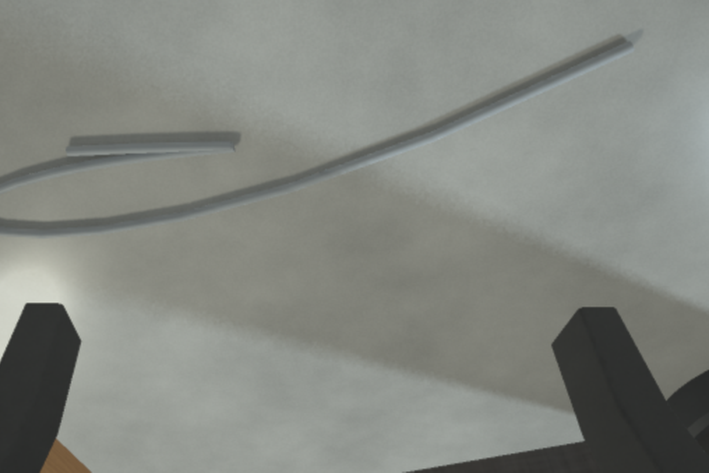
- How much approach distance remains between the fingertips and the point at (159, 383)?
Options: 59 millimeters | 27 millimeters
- 59 millimeters
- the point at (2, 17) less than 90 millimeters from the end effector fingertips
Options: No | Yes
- No
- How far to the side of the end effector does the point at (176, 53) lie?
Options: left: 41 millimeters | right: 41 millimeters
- left: 41 millimeters
